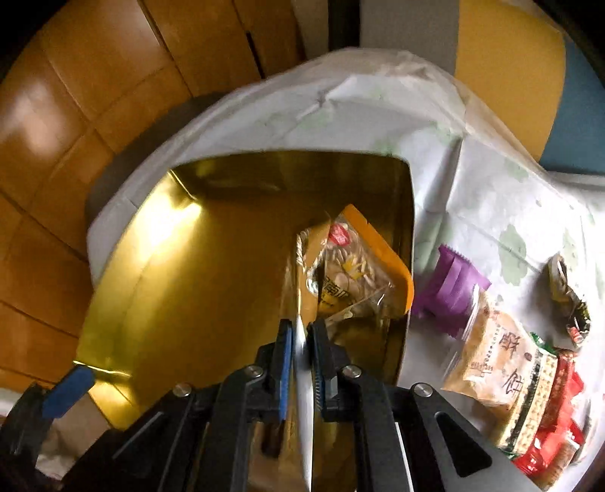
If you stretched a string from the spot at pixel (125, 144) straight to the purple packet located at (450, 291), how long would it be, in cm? 95.3cm.
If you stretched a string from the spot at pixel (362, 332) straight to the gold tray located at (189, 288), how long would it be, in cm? 16.0cm.
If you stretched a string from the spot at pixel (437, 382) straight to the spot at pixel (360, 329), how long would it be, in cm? 7.0cm.
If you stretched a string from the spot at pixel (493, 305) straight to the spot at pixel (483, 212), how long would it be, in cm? 11.2cm.
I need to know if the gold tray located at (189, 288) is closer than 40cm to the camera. Yes.
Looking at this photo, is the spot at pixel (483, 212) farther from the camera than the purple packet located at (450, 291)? Yes.
